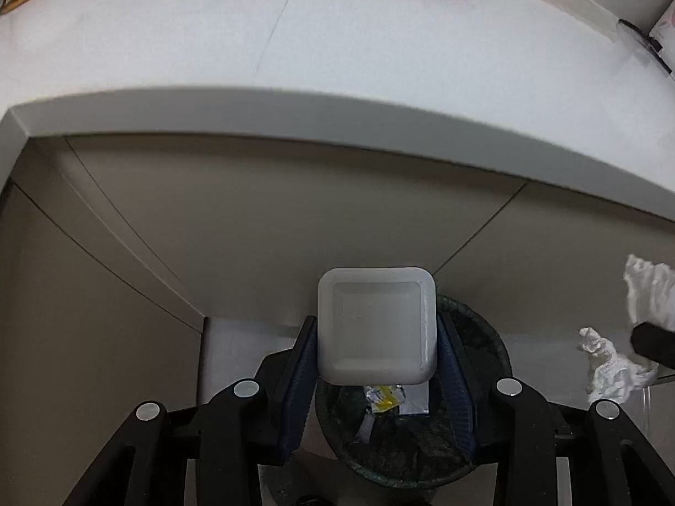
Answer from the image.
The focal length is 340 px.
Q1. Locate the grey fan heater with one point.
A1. Can't see any grey fan heater.

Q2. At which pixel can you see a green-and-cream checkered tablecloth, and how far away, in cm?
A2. No green-and-cream checkered tablecloth in this image.

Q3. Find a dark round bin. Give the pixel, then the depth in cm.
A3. (416, 439), 53.7 centimeters

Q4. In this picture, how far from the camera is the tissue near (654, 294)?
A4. Approximately 13.4 centimeters.

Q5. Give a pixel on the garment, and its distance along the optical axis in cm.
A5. Not in frame.

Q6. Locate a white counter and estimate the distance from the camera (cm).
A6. (323, 43), 17.6 centimeters

